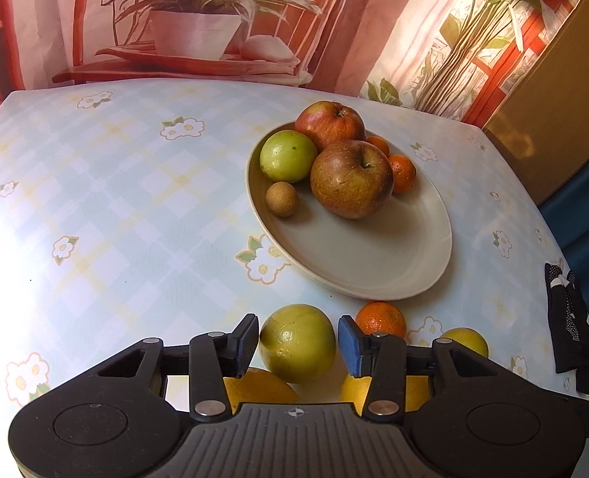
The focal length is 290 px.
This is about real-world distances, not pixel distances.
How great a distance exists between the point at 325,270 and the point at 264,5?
399mm

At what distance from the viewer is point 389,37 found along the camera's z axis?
1.390 ft

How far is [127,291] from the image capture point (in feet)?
0.58

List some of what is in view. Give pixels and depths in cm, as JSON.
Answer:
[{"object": "plate", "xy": [382, 269], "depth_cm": 23.8}]

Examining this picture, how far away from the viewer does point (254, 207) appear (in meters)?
0.20

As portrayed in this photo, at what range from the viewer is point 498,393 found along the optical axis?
5.5 centimetres

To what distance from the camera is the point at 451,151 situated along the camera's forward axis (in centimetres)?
40.5

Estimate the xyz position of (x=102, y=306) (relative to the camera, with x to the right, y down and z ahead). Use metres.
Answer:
(-0.130, 0.044, 0.165)

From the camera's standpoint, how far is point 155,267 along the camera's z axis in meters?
0.19

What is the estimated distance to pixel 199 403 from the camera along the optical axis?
61mm

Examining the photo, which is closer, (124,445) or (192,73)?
(124,445)

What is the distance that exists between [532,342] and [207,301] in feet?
1.18

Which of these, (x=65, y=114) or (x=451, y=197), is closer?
(x=65, y=114)

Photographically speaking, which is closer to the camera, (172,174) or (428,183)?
(172,174)

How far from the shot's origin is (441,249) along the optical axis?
0.25 metres

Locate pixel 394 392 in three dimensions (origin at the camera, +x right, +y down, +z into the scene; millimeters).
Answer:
(25, 38, 64)

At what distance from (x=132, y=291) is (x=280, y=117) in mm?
245

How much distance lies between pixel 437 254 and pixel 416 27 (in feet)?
1.46
